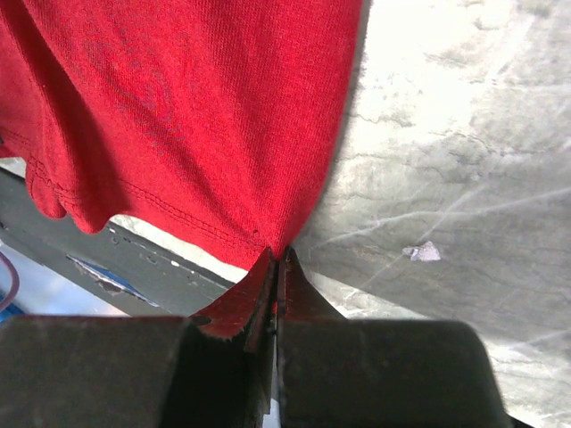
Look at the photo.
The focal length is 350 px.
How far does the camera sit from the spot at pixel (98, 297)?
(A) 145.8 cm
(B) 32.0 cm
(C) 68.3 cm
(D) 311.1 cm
(B) 32.0 cm
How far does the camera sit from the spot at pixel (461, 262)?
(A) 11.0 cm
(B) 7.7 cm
(A) 11.0 cm
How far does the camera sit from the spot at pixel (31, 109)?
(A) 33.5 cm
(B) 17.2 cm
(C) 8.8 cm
(B) 17.2 cm
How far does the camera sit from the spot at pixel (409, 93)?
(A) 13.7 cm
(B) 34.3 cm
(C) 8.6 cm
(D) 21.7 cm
(C) 8.6 cm
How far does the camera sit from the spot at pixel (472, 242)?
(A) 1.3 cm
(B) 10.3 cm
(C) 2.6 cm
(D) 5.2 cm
(B) 10.3 cm
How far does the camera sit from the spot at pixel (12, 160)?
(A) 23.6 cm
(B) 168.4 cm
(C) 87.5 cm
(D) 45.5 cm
(A) 23.6 cm
